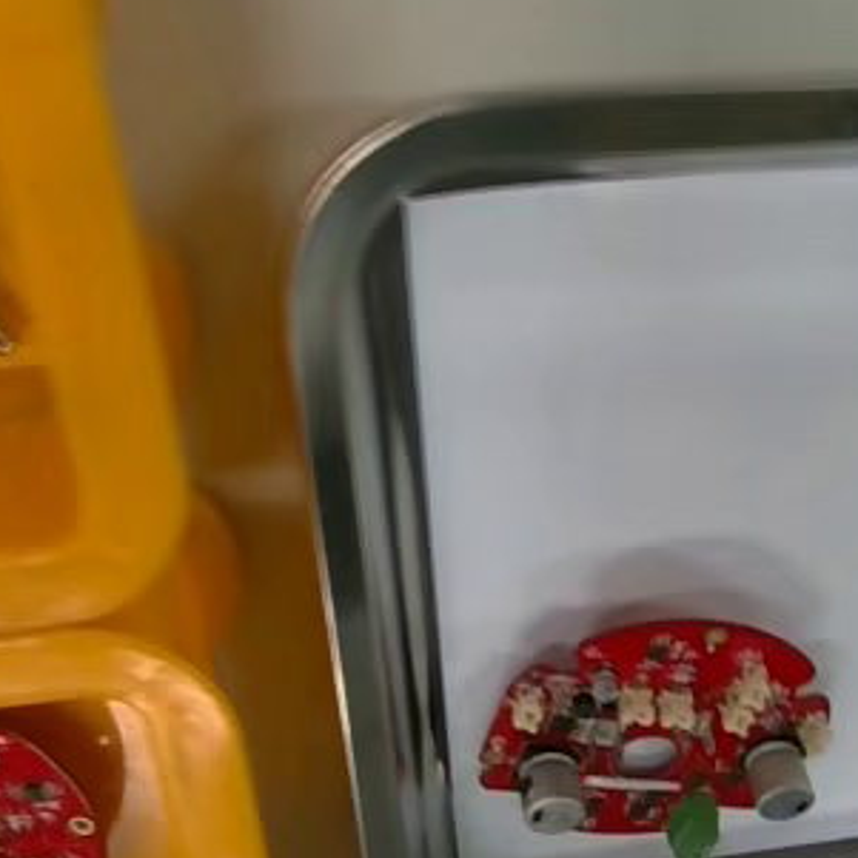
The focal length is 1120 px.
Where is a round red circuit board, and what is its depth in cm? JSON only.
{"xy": [648, 719], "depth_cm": 28.8}
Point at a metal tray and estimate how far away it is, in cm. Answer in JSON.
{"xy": [349, 314], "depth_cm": 21.9}
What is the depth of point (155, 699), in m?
0.198
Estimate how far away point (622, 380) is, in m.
0.258
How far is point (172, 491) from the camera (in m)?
0.180
